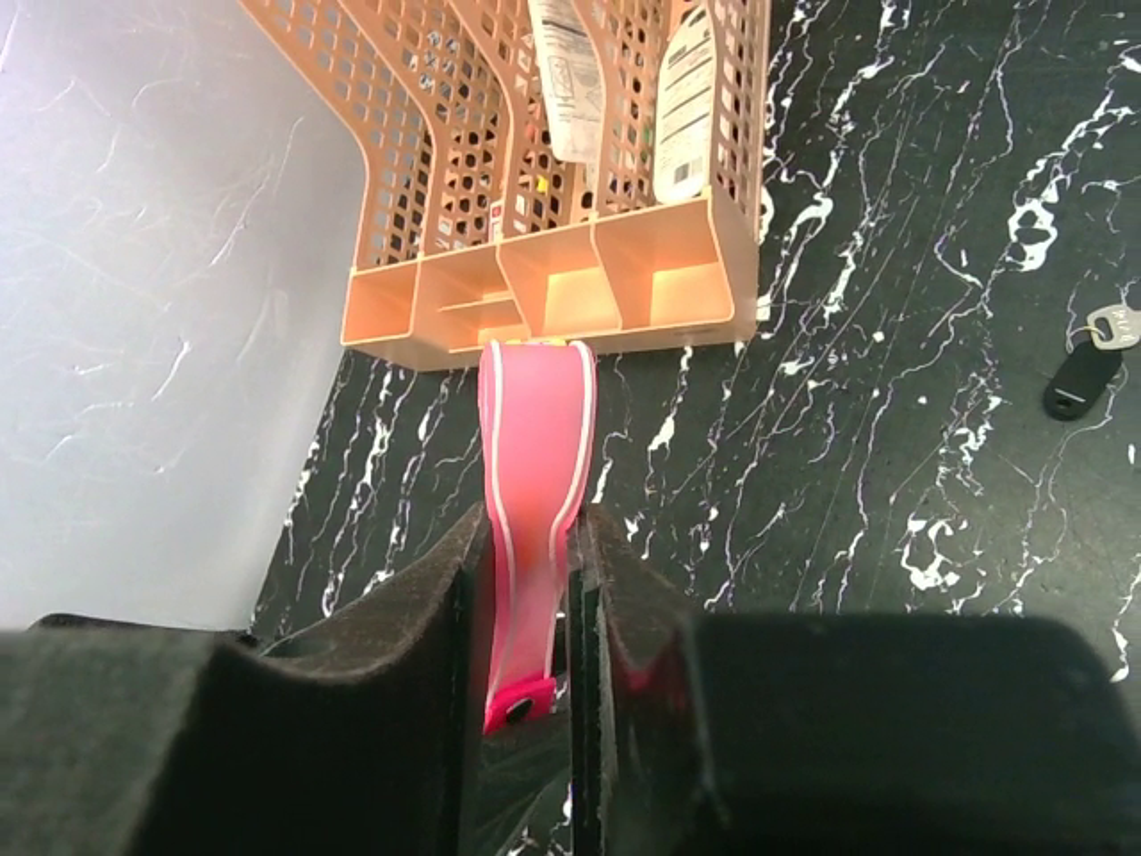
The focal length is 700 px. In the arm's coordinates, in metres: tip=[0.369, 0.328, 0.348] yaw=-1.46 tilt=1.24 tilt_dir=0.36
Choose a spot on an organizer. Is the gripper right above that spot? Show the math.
Organizer: pixel (624, 275)
Where the gripper would land: (872, 589)
Offset right in the picture ≈ -0.128 m
Offset up in the picture ≈ 0.219 m
Picture right, in the arm's axes = (cos(yaw), sin(yaw)) = (cos(-1.46), sin(-1.46)) = (0.111, -0.994)
Picture up, in the arm's axes = (-sin(yaw), cos(yaw)) = (0.994, 0.111)
Move = offset right × picture right + offset up × picture up = -0.128 × (0.111, -0.994) + 0.219 × (0.994, 0.111) = (0.203, 0.152) m
New position = tip + move = (0.369, 0.328) + (0.203, 0.152) = (0.572, 0.480) m
Distance to move = √(0.203² + 0.152²) = 0.254 m
Lined up (within 0.02 m)? 0.254 ≥ 0.02, so no
